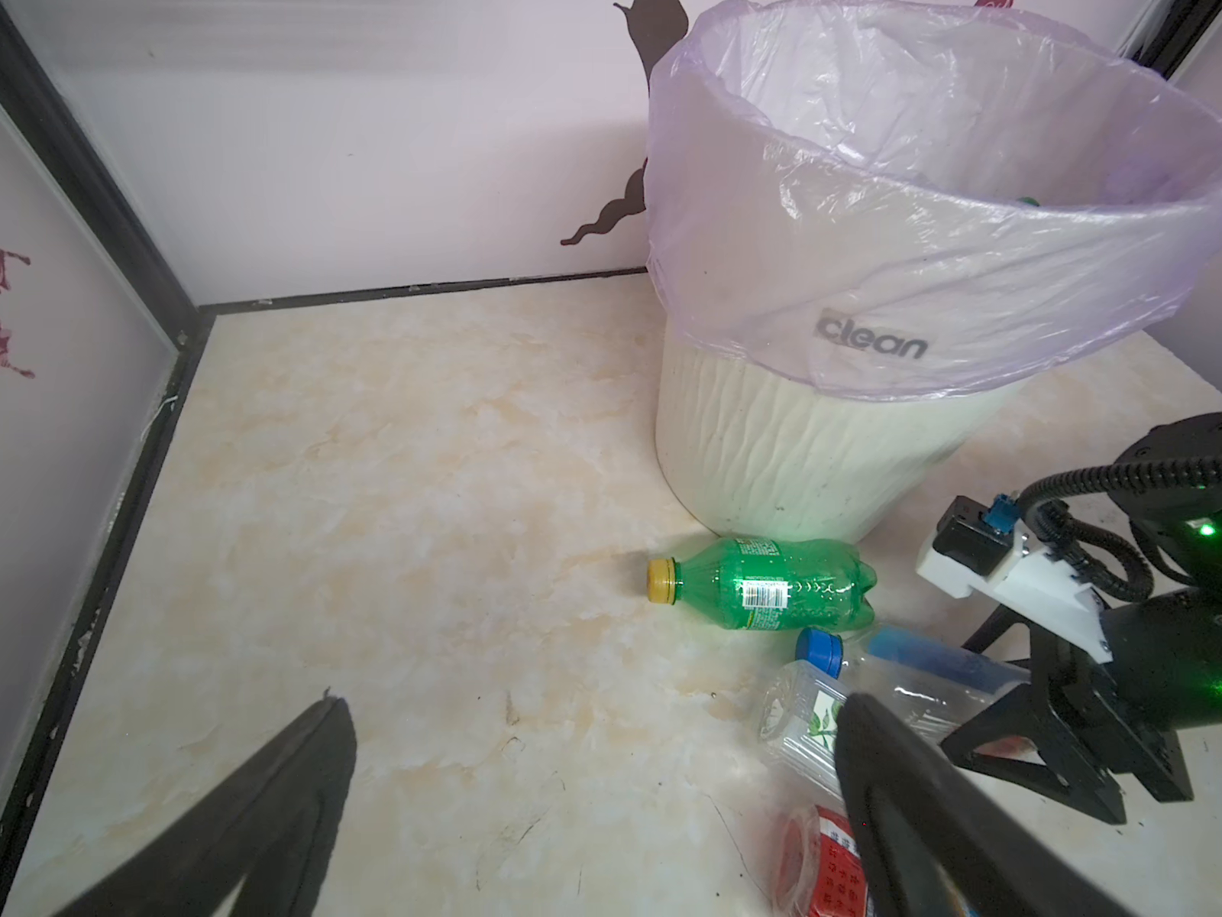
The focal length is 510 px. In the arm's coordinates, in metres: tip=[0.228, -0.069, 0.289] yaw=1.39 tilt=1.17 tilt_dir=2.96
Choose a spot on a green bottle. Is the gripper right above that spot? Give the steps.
Green bottle: at (761, 584)
Going straight down, the gripper lands at: (580, 850)
Gap right in the picture: about 0.124 m
Gap up in the picture: about 0.133 m
Picture right, in the arm's axes = (cos(yaw), sin(yaw)) = (cos(1.39), sin(1.39)) = (0.180, 0.984)
Picture up, in the arm's axes = (-sin(yaw), cos(yaw)) = (-0.984, 0.180)
Move = gap right * picture right + gap up * picture up = 0.124 * (0.180, 0.984) + 0.133 * (-0.984, 0.180) = (-0.109, 0.146) m
New position = tip + move = (0.228, -0.069) + (-0.109, 0.146) = (0.119, 0.077) m
Distance to move = sqrt((-0.109)^2 + 0.146^2) = 0.182 m
Lined up (within 0.02 m)? 0.182 >= 0.02, so no
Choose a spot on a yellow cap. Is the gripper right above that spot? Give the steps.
Yellow cap: at (659, 568)
Going straight down, the gripper lands at: (580, 850)
Gap right in the picture: about 0.057 m
Gap up in the picture: about 0.151 m
Picture right, in the arm's axes = (cos(yaw), sin(yaw)) = (cos(1.39), sin(1.39)) = (0.180, 0.984)
Picture up, in the arm's axes = (-sin(yaw), cos(yaw)) = (-0.984, 0.180)
Move = gap right * picture right + gap up * picture up = 0.057 * (0.180, 0.984) + 0.151 * (-0.984, 0.180) = (-0.138, 0.083) m
New position = tip + move = (0.228, -0.069) + (-0.138, 0.083) = (0.090, 0.014) m
Distance to move = sqrt((-0.138)^2 + 0.083^2) = 0.161 m
Lined up (within 0.02 m)? 0.161 >= 0.02, so no
